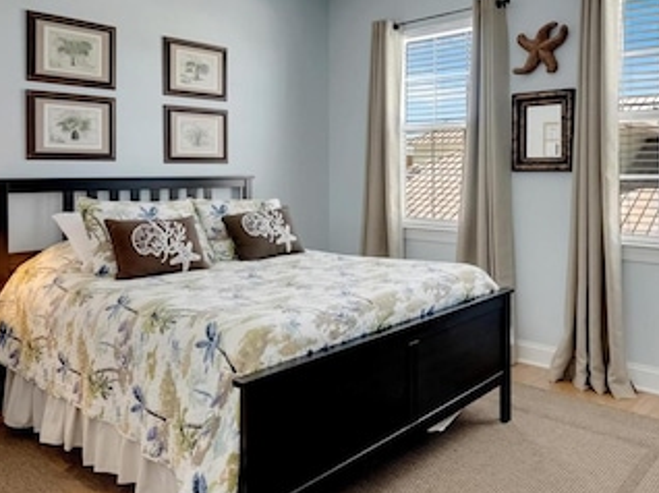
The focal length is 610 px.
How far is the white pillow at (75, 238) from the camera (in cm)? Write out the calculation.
Endpoints: (60, 212), (91, 264)
True size ≈ 30.1 cm
Size in the image = √((91 - 60)² + (264 - 212)²) = 61 px
Depth = focal length × true size / size in the image = 610 × 30.1 / 61 = 301.0 cm
